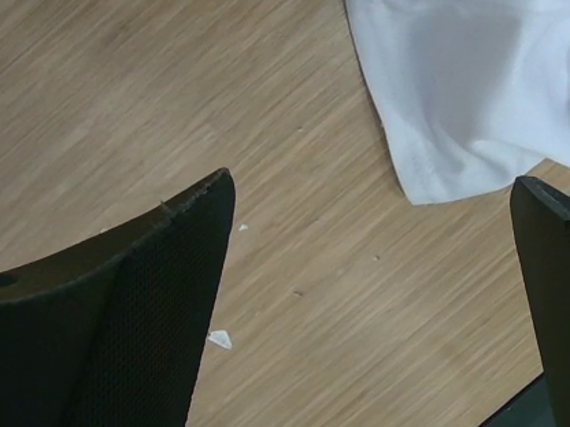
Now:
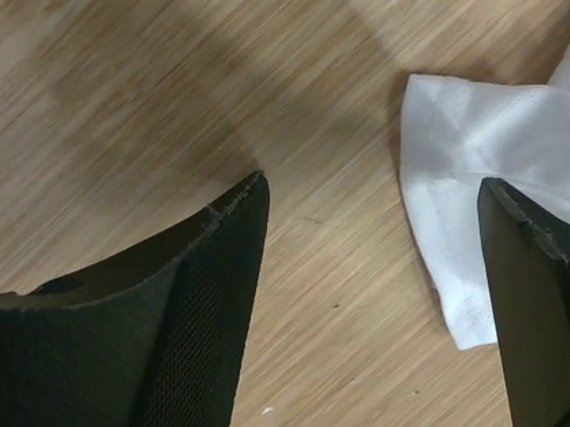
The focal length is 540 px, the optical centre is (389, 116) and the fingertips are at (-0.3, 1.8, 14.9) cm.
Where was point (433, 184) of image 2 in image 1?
[370, 10]
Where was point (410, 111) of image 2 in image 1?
out of view
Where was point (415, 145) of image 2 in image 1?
out of view
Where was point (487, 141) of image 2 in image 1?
out of view
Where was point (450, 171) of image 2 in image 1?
out of view
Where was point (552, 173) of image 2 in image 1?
out of view
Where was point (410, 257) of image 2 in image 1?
[361, 96]
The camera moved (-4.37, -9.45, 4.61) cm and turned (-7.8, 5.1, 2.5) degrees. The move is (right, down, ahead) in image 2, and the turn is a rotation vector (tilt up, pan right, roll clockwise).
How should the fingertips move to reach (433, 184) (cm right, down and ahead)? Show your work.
Same point in image 1: (370, 10)
Lens distortion: small
Corrected for the turn = (370, 10) rotated by (7.8, -5.1, -2.5) degrees = (313, -68)
Disparity in y = -68 - 184 = -252 px
Pixels from centre = -68 - 116 = -184 px
Depth = (focal length × move down - pixels from centre × move ahead) / disparity = (540 × (-9.45) - (-184) × 4.61) / (-252) = (-5103 - (-848.24)) / (-252) = -4254.76 / (-252) = 16.9 cm
Right of the camera = (x - centre x) × depth / focal length = (433 - 389) × 16.9 / 540 = 1.4 cm
Down from the camera = (y - centre y) × depth / focal length = (184 - 116) × 16.9 / 540 = 2.1 cm
Offset = (right, down, depth) - fingertips = (1.4, 2.1, 16.9) - (-0.3, 1.8, 14.9) = (1.7, 0.3, 2.0) cm
Between the fingers? maybe
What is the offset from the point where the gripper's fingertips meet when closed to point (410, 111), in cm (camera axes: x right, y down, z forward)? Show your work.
Same point in image 1: out of view, so can't triangulate
Depth ≈ 15.2 cm
Right of the camera = (x - centre x) × depth / focal length = (410 - 389) × 15.2 / 540 = 0.6 cm
Down from the camera = (y - centre y) × depth / focal length = (111 - 116) × 15.2 / 540 = -0.1 cm
Offset = (right, down, depth) - fingertips = (0.6, -0.1, 15.2) - (-0.3, 1.8, 14.9) = (0.9, -1.9, 0.3) cm
Between the fingers? no
